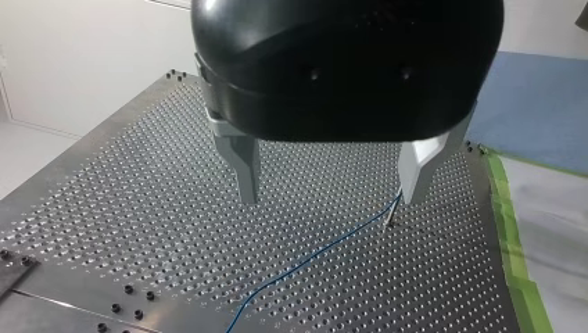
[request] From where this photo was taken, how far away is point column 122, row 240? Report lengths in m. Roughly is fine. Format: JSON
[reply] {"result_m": 0.61}
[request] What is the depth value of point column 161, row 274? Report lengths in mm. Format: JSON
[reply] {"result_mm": 576}
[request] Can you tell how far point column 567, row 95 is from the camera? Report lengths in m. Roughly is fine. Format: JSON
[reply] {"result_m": 1.24}
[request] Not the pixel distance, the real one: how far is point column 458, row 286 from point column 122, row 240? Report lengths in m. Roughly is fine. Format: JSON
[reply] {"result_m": 0.51}
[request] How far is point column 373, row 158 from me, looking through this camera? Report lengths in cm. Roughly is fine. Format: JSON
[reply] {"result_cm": 92}
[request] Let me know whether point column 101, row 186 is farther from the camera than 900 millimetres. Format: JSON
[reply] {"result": false}
